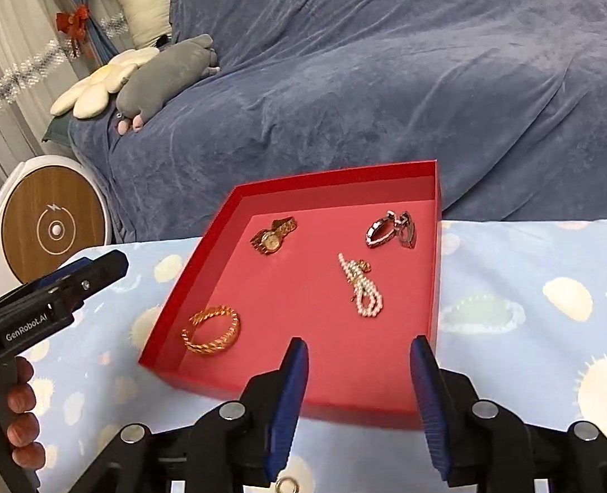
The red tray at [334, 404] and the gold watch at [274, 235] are 222 millimetres apart.
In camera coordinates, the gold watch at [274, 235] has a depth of 376 millimetres.
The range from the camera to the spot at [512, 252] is 262 millimetres.
